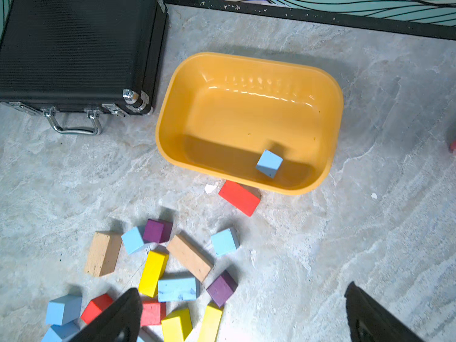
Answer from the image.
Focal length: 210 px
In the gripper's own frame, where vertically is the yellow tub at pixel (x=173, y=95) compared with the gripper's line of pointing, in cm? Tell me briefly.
About 5.6 cm up.
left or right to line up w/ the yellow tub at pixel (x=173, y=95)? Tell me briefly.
Going by the photo, left.
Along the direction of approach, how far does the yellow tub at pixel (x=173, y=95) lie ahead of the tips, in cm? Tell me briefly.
Around 28.4 cm forward.
